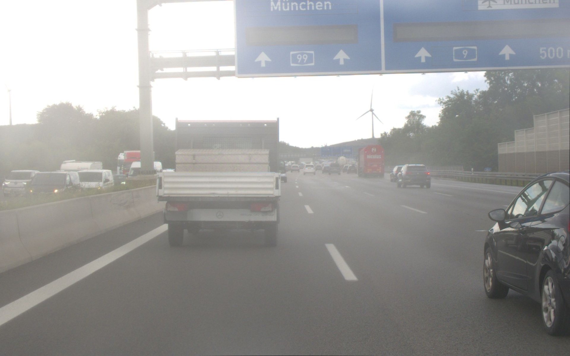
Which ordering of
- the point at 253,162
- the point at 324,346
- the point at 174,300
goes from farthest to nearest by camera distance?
the point at 253,162, the point at 174,300, the point at 324,346

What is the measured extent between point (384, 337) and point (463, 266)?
6.59m

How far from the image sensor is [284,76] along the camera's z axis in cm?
4555

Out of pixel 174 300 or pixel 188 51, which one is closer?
pixel 174 300

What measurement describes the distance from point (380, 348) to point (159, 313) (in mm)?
2812

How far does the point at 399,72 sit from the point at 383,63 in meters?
0.82

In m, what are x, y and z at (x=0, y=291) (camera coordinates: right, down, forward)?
(-3.36, 1.38, 12.07)

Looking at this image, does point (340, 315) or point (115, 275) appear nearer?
point (340, 315)

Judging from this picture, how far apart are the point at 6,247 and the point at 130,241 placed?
5953 millimetres

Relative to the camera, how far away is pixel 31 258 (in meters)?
15.1

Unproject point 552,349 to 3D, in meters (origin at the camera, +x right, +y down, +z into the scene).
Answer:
(2.26, 1.47, 8.56)

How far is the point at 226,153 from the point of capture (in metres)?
17.4

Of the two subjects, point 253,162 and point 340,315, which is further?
point 253,162

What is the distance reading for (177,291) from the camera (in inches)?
484

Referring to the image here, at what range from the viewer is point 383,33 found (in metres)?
45.2

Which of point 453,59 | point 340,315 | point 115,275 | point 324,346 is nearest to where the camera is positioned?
point 324,346

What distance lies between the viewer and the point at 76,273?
14117mm

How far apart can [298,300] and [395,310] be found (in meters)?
1.34

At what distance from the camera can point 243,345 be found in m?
8.66

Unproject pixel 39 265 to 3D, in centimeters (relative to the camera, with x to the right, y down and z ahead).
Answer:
(-362, 135, 1514)

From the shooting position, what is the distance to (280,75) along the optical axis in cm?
4541

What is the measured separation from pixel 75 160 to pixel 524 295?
66640 millimetres

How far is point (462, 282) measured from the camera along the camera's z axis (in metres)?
13.2
